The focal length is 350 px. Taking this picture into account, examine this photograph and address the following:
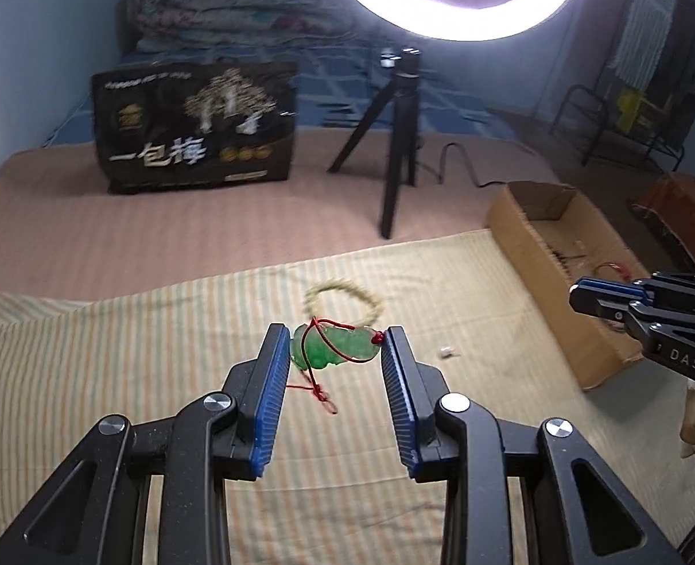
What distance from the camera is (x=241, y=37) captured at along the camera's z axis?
0.799 meters

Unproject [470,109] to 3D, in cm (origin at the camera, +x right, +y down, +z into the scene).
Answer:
(31.0, -41.7, 75.7)

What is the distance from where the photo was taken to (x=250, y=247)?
13.17 inches

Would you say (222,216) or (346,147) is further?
(346,147)

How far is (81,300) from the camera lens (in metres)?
0.251

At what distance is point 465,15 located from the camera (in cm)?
24.2

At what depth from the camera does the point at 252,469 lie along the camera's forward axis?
0.068 m

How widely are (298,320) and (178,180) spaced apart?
220 mm

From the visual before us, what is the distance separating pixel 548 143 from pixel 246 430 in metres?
1.996

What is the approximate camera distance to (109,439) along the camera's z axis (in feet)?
0.199

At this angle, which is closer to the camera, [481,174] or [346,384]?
[346,384]

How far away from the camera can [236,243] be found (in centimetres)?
33.5

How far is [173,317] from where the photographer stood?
0.266 metres

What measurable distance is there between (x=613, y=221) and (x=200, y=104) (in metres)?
1.582

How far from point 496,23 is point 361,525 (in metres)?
0.424

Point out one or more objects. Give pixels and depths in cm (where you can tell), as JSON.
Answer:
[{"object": "striped cloth", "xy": [103, 372], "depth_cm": 21.9}, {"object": "green jade pendant", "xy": [327, 355]}]

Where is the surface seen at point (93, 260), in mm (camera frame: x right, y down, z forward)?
(-248, -15, 281)

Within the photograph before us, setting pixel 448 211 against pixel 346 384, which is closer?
pixel 346 384
